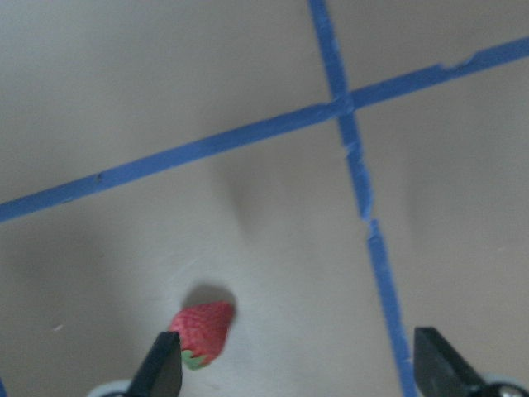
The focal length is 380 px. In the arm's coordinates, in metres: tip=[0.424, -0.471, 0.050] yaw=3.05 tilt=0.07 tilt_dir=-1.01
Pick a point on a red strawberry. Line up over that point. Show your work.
Red strawberry: pixel (202, 324)
Going straight down, the gripper lands at: (292, 297)
Offset right in the picture: about -0.046 m
Offset up in the picture: about -0.006 m
Picture right, in the arm's axes = (cos(yaw), sin(yaw)) = (cos(3.05), sin(3.05)) = (-0.996, 0.091)
Picture up, in the arm's axes = (-sin(yaw), cos(yaw)) = (-0.091, -0.996)
Move = offset right * picture right + offset up * picture up = -0.046 * (-0.996, 0.091) + (-0.006) * (-0.091, -0.996) = (0.046, 0.002) m
Goal = tip + move = (0.424, -0.471) + (0.046, 0.002) = (0.470, -0.469) m
Length of the move = sqrt(0.046^2 + 0.002^2) = 0.046 m
Lined up to begin with (within 0.02 m)? 0.046 >= 0.02, so no
